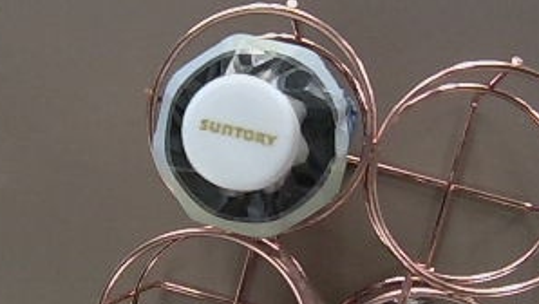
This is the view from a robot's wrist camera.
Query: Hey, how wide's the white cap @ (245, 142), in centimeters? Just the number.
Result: 3.2
